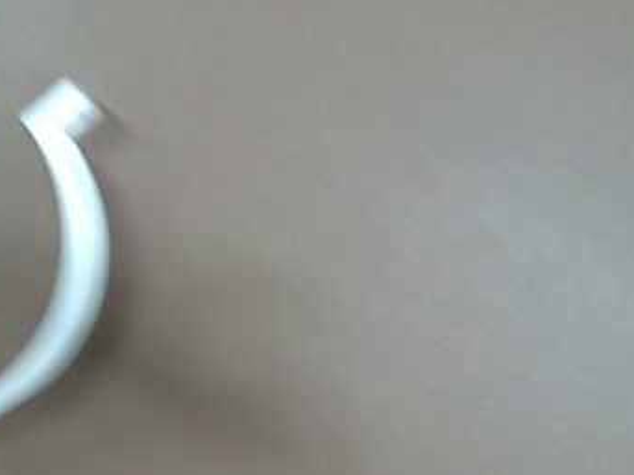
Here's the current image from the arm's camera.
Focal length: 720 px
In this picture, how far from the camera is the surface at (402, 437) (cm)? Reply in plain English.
About 30.8cm.

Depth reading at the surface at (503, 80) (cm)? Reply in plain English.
Roughly 31.0cm.

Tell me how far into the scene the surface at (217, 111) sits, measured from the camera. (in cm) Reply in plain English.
Depth: 30.9cm.

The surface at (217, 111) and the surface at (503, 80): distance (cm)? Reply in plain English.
approx 12.0cm

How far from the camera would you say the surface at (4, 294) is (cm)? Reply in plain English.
The depth is 30.6cm.

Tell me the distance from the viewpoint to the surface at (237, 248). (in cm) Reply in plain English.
I'd say 30.8cm.

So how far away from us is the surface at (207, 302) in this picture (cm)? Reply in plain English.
Around 30.8cm.

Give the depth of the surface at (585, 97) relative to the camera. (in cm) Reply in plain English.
It's roughly 31.1cm from the lens.

